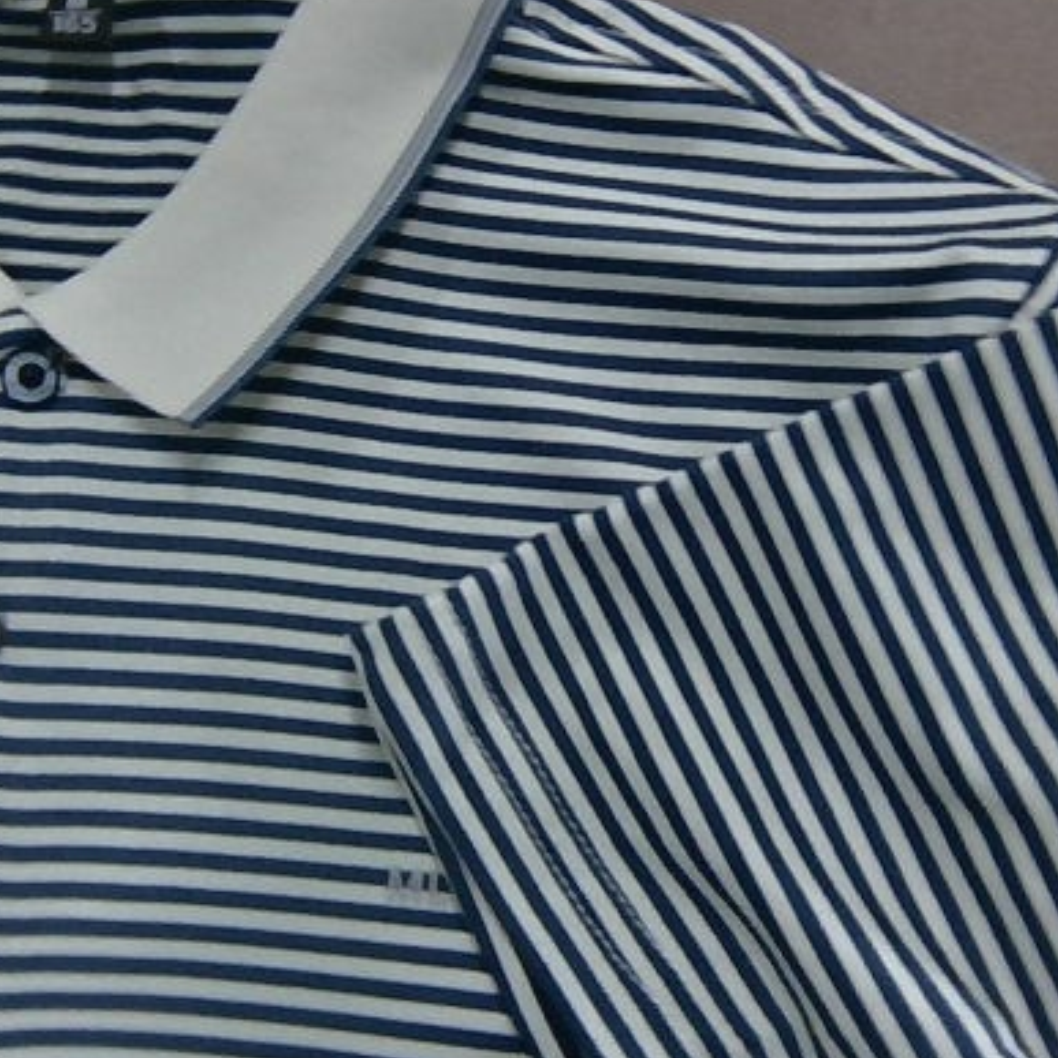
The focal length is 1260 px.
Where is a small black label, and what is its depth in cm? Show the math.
Position in the image: (77, 12)
Opposite edges: (45, 16), (113, 16)
Apparent span = 113 - 45 = 68 px
Physical span ≈ 1.4 cm
Distance = focal length × physical span / apparent span = 1260 × 1.4 / 68 = 25.9 cm
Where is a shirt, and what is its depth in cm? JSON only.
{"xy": [425, 523], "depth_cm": 23.8}
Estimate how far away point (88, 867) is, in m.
0.229
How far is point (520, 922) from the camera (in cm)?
22.0
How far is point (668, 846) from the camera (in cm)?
22.1
